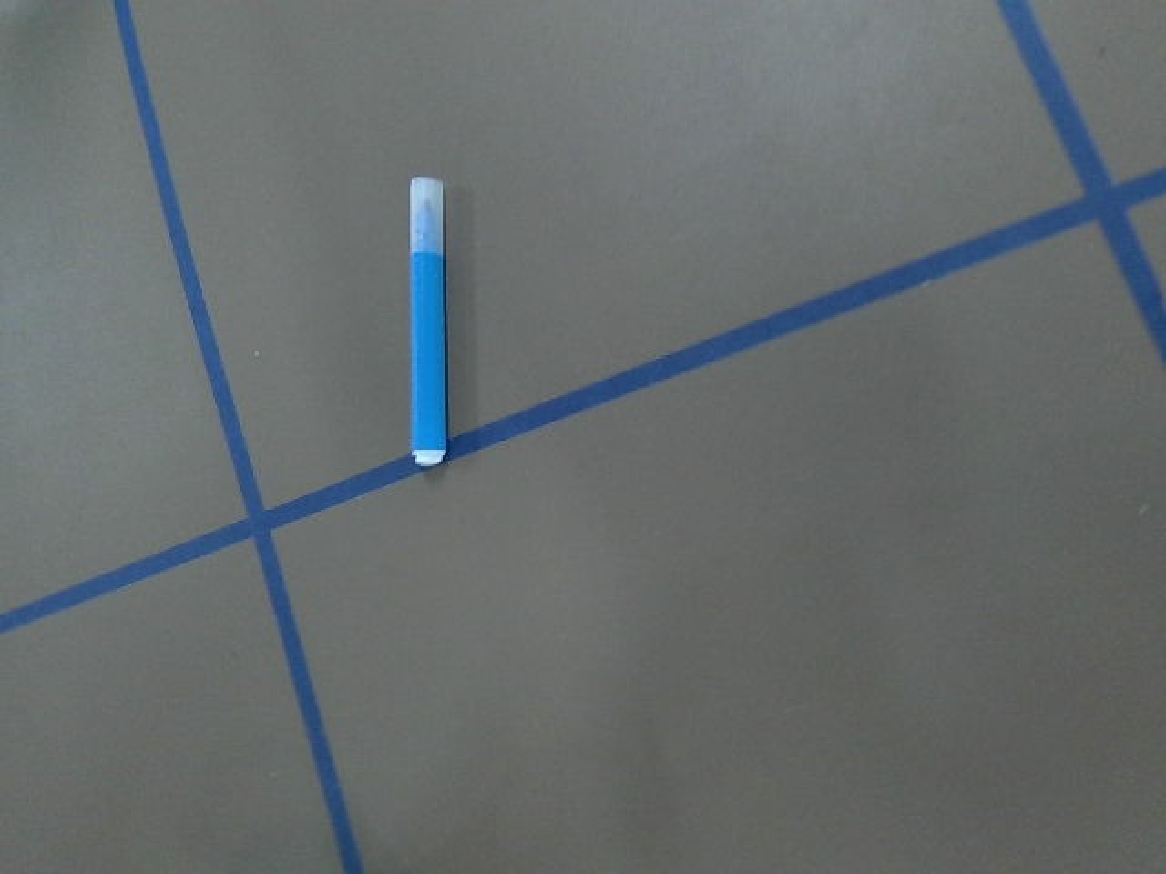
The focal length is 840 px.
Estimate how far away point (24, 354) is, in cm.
46.6
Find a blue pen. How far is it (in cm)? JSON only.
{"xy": [427, 192], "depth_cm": 38.7}
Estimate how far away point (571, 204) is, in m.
0.38
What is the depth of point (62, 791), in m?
0.44
